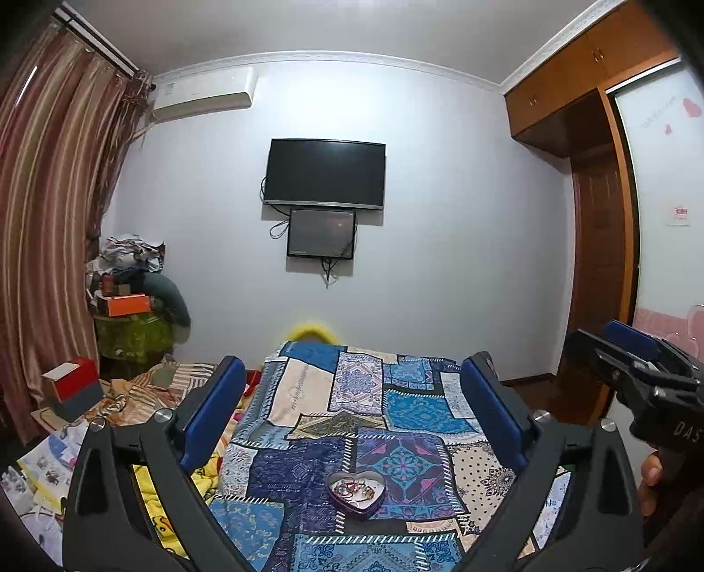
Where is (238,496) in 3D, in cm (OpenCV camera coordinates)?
(-21.6, 40.2, 35.6)

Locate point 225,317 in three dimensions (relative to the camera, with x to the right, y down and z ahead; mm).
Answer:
(-838, 222, 1628)

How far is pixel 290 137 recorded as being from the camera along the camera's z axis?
1557mm

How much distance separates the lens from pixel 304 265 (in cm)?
164.3

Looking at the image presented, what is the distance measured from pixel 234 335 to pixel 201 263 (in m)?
0.527

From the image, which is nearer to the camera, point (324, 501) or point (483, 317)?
point (324, 501)

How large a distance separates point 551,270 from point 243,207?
2.370 m

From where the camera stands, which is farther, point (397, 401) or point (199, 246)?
point (199, 246)

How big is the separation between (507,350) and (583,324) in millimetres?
724

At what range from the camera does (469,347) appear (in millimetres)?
1785

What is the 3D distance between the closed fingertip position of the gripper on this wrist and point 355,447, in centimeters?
46.9

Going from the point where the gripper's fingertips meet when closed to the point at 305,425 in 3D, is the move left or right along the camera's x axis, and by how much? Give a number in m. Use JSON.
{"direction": "left", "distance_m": 0.125}

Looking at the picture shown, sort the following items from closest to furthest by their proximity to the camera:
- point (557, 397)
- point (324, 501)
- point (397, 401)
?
point (324, 501) < point (397, 401) < point (557, 397)

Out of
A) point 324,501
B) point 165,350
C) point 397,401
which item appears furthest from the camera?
point 165,350

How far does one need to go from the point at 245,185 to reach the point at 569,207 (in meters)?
2.595

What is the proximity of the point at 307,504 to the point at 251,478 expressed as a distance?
0.458 feet

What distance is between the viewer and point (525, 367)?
6.108ft

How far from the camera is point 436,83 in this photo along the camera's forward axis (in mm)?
1585

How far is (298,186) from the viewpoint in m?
1.525

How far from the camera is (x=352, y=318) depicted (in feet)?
5.573

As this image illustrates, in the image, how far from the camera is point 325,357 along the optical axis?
3.155 ft

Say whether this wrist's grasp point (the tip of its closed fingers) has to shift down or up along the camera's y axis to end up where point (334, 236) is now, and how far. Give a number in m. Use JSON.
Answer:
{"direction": "up", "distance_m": 0.307}

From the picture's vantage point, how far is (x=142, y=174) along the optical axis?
4.843 ft

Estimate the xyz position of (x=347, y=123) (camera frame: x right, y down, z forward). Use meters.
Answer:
(-0.039, -1.059, 1.575)

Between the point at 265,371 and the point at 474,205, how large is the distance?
5.411ft

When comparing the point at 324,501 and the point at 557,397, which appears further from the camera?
the point at 557,397

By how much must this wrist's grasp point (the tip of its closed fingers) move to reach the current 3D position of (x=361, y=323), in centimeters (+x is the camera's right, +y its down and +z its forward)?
(5.5, 21.6, 157.5)
